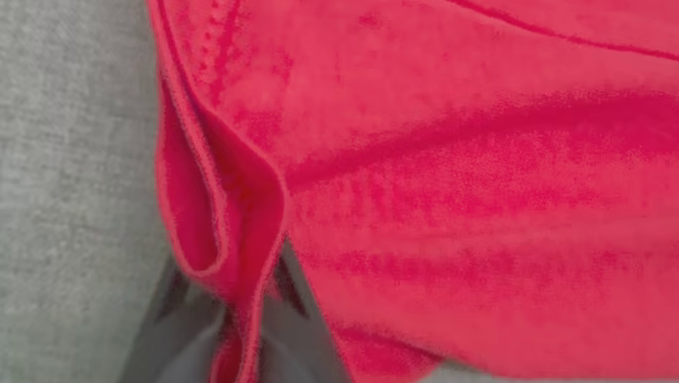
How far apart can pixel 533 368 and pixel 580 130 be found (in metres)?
0.050

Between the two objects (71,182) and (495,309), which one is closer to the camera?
(71,182)

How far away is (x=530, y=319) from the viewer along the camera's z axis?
0.396ft

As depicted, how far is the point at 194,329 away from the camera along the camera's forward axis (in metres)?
0.075

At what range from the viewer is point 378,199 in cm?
11.5

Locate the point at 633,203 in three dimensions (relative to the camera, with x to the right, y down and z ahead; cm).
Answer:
(6.0, 0.2, 13.4)

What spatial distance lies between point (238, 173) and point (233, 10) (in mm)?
35

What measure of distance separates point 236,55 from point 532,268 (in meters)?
0.069

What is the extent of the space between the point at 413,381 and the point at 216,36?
0.071 m

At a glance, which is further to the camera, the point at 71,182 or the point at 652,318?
the point at 652,318

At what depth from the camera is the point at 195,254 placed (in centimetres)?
8.9

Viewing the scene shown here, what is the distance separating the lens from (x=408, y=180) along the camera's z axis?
11.8cm

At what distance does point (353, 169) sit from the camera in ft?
0.374

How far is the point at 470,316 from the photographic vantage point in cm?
11.6

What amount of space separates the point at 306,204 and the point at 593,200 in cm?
6.1

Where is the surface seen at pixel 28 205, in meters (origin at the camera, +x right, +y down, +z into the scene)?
(-0.051, 0.002, 0.095)

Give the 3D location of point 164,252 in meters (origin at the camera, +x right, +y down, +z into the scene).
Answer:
(-0.029, 0.010, 0.100)

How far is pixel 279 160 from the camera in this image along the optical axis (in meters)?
0.106

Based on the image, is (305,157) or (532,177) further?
(532,177)

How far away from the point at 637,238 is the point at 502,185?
0.096ft

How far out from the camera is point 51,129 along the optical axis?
0.325 feet
